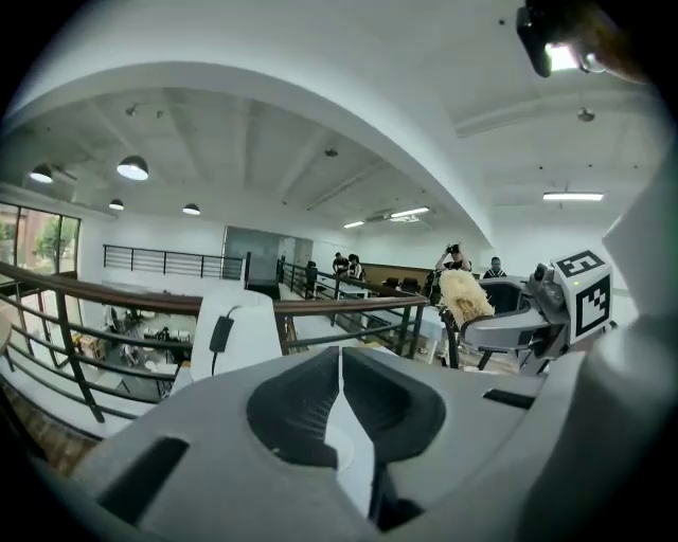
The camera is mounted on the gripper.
- Please tell me the depth of the spot at pixel [424, 174] as seen from the camera. A rough figure will do. Answer in a sentence.
- From the viewpoint of this photo, the spot at pixel [424, 174] is 4 ft away.
